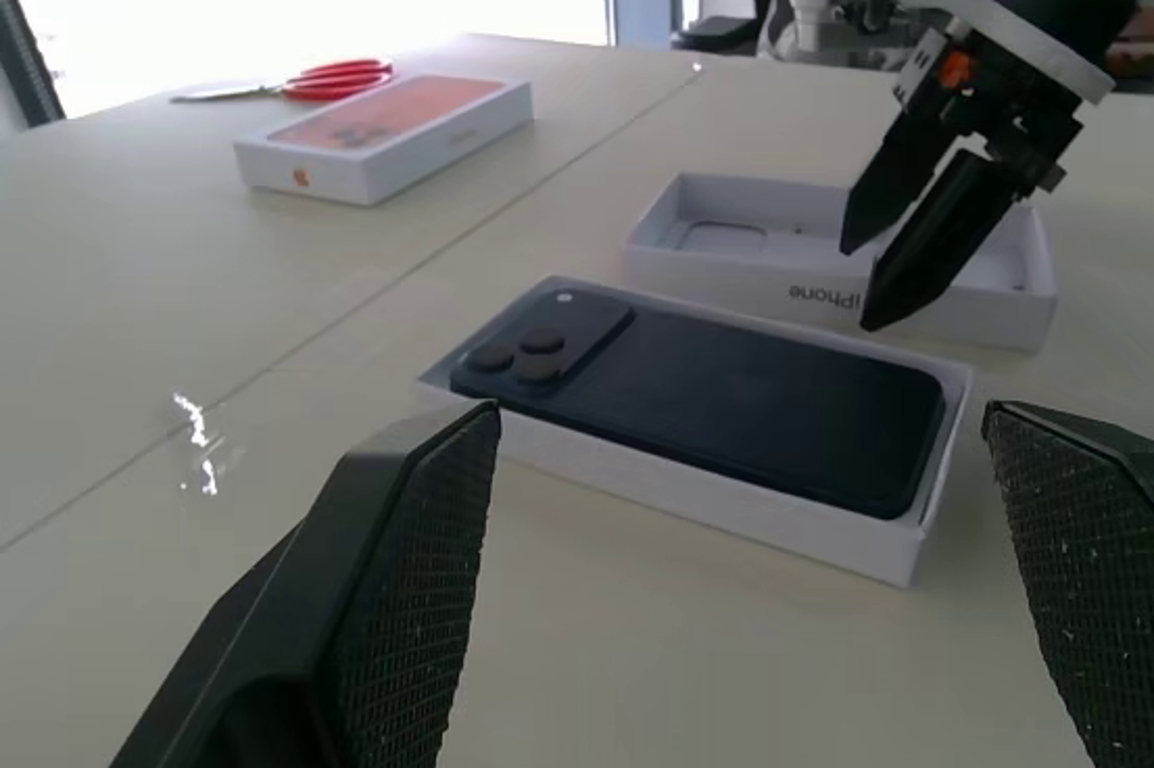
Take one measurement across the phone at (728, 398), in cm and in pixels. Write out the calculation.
Real size ≈ 15.5 cm
Edge pixels: (485, 333), (929, 452)
Size in the image = √((929 - 485)² + (452 - 333)²) = 460 px
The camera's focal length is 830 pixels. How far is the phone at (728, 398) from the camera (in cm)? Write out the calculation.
Distance = focal length × real size / size in the image = 830 × 15.5 / 460 = 28.0 cm
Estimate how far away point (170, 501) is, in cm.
25.4
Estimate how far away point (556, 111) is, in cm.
59.8
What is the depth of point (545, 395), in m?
0.26
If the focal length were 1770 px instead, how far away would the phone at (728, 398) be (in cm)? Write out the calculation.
Distance = focal length × real size / size in the image = 1770 × 15.5 / 460 = 59.6 cm
